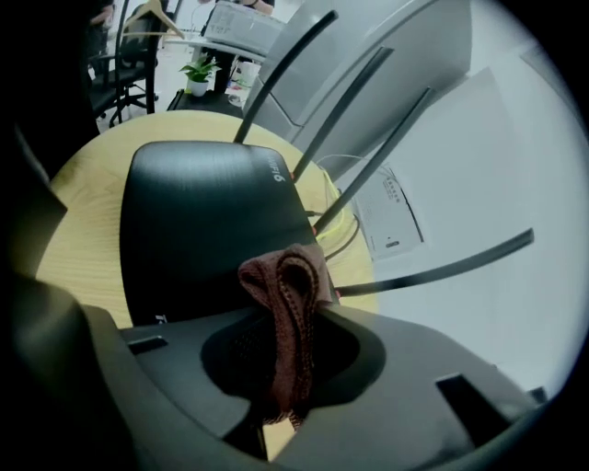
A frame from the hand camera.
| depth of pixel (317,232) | 16.8 cm |
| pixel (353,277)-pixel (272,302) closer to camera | pixel (272,302) |
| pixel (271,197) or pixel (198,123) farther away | pixel (198,123) |
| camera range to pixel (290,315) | 8.4 cm |
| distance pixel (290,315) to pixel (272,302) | 1.5 cm |
